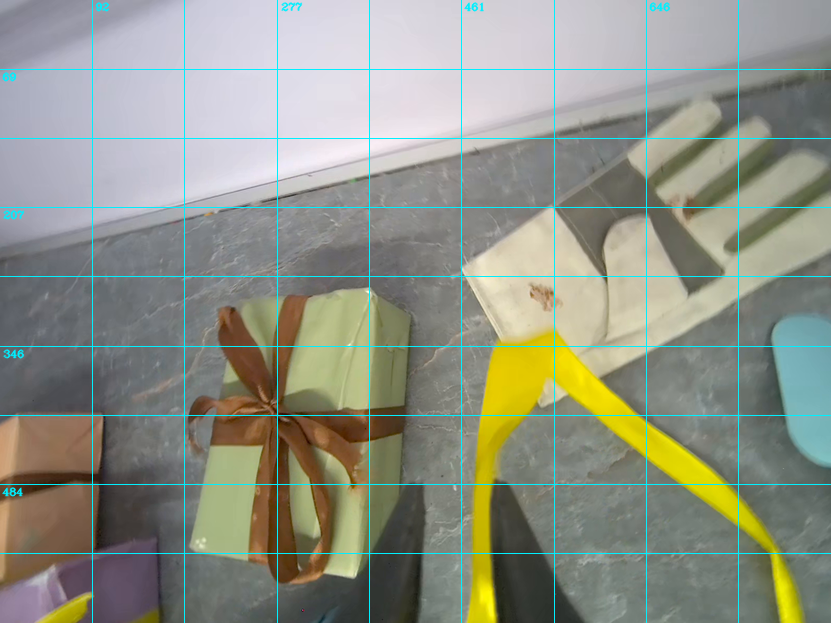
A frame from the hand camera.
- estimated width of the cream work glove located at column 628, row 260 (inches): 5.5
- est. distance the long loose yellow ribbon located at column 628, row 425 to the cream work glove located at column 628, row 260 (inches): 4.5
